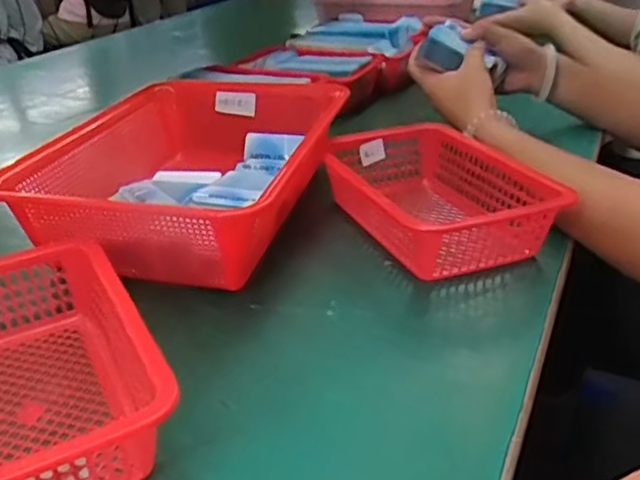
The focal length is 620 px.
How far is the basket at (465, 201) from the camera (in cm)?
57.6
